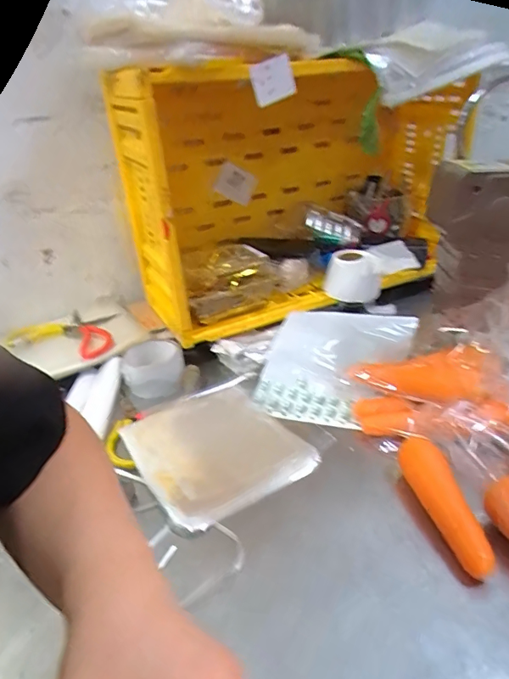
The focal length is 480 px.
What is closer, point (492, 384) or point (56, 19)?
point (492, 384)

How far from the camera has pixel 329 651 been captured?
0.397 m

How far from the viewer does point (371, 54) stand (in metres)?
0.685

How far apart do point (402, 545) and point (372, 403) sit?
8.64 inches

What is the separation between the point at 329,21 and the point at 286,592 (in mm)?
788

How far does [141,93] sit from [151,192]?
182 mm

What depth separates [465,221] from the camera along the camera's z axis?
1.950ft

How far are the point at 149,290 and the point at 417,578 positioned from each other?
658 mm

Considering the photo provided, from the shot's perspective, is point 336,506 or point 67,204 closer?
point 336,506

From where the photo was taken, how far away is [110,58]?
71.0 cm

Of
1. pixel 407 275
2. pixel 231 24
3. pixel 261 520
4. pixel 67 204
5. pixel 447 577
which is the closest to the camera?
pixel 447 577

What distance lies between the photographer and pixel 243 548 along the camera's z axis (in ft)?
1.588

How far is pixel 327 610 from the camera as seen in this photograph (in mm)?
429

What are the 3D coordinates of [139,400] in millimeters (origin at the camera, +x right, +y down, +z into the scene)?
(-184, 97, 763)

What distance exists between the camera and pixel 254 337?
2.695 feet

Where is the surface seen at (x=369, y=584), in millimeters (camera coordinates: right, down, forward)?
(108, 231, 448)

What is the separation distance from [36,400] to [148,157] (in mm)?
442

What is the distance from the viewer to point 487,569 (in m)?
0.428

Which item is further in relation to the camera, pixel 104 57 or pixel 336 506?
pixel 104 57

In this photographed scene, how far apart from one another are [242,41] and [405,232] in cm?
61.4

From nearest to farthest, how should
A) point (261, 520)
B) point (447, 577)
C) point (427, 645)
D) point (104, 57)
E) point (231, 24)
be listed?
1. point (427, 645)
2. point (447, 577)
3. point (261, 520)
4. point (231, 24)
5. point (104, 57)

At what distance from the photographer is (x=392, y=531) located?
19.60 inches

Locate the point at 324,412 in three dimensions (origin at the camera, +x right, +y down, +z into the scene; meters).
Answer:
(0.102, 0.106, 0.695)
